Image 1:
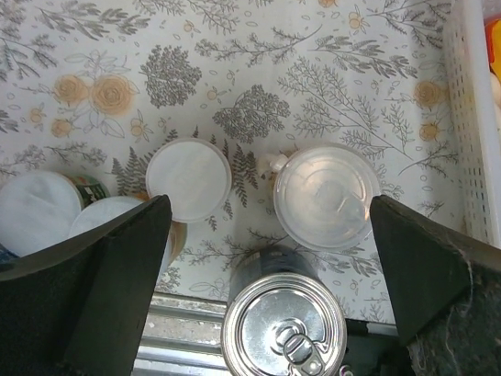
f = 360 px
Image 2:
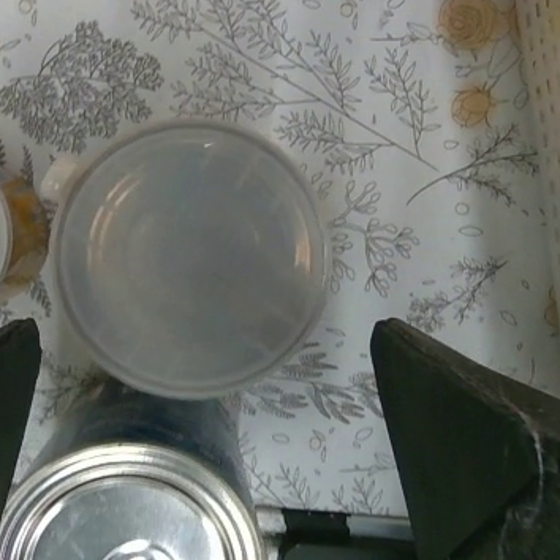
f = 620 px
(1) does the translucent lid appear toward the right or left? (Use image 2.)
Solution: left
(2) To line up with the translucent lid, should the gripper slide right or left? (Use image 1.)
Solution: right
